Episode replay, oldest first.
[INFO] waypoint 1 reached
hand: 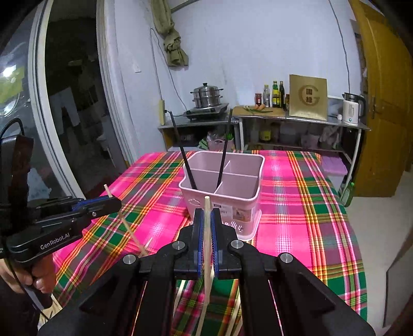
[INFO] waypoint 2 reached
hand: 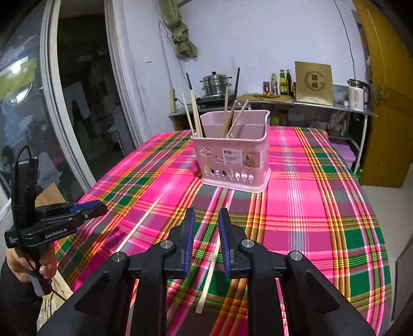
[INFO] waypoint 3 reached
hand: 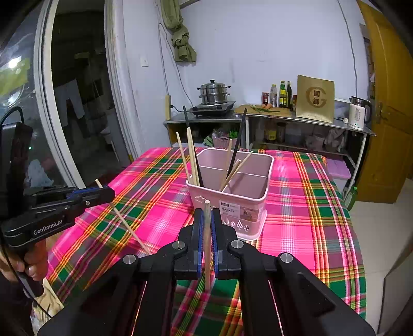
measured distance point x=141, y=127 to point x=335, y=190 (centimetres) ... 129.2
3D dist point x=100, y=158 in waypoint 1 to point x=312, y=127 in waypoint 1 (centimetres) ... 340.7
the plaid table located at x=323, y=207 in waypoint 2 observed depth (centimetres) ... 22.3
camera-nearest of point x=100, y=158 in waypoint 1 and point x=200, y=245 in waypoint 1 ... point x=200, y=245 in waypoint 1
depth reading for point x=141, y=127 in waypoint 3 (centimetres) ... 117.3
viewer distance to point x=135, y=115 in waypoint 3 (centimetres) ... 112.0
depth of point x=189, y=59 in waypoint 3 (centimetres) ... 135.4
